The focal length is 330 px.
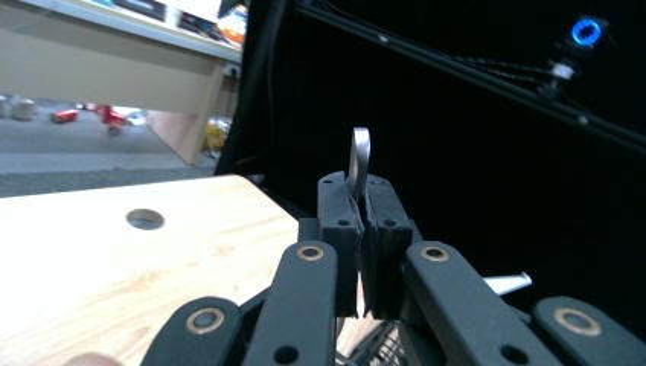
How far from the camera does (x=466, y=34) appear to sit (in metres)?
1.028

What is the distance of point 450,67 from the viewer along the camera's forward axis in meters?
1.037

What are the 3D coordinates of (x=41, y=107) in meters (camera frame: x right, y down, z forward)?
(-1.569, -0.423, 1.829)

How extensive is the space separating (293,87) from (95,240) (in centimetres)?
114.4

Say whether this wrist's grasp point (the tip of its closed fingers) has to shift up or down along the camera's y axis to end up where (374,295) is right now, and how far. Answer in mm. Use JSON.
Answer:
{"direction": "down", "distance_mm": 21}

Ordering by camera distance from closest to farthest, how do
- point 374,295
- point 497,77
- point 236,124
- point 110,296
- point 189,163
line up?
point 374,295, point 110,296, point 497,77, point 236,124, point 189,163

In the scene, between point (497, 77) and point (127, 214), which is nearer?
point (127, 214)

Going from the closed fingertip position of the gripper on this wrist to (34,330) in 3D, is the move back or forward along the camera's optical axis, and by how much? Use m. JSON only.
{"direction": "forward", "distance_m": 0.170}

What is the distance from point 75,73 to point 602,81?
1791 mm

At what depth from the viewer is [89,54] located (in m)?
1.303

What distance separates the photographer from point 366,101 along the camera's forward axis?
1.243m

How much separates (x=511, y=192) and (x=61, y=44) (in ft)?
5.462

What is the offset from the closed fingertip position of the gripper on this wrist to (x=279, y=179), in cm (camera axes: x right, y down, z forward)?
(-21.1, -2.7, 142.0)

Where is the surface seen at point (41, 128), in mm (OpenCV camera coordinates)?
(-1432, -277, 1670)

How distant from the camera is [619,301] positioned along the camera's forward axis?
0.926 m

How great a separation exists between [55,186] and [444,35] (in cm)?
159.8

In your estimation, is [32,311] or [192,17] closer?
[32,311]

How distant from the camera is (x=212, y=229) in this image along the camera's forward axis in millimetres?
502

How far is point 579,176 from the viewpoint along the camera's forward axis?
3.035ft

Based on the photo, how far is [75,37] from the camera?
1239mm

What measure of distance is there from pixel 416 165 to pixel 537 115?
15.32 inches

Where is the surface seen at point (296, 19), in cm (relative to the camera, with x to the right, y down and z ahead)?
(-11.0, -67.6, 135.6)

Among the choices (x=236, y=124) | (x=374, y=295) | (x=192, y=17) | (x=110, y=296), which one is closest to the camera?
(x=374, y=295)

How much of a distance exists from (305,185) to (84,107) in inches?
61.66

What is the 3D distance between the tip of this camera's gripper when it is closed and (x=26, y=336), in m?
0.330

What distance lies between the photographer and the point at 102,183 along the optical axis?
149.1cm

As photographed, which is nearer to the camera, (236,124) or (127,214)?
(127,214)
